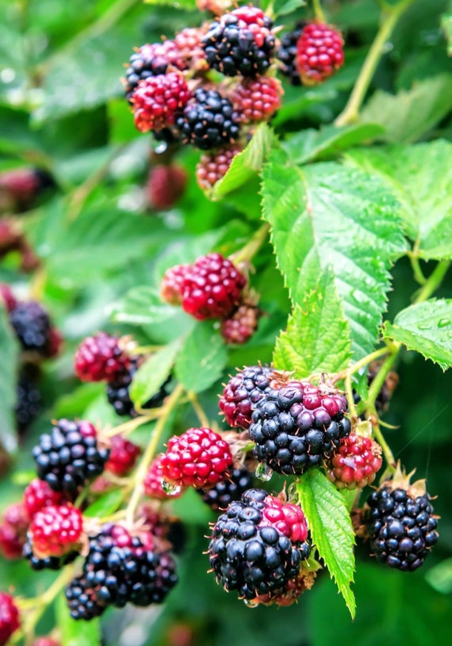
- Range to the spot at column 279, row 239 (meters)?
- Its depth is about 0.283 meters.
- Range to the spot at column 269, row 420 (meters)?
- Its depth is about 0.239 meters.
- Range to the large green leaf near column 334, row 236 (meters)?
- Its depth is about 0.288 meters.
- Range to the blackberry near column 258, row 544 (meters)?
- Its depth is about 0.232 meters.
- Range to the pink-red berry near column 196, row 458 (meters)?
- Its depth is about 0.256 meters.
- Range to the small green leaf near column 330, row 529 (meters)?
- Its depth is about 0.240 meters.
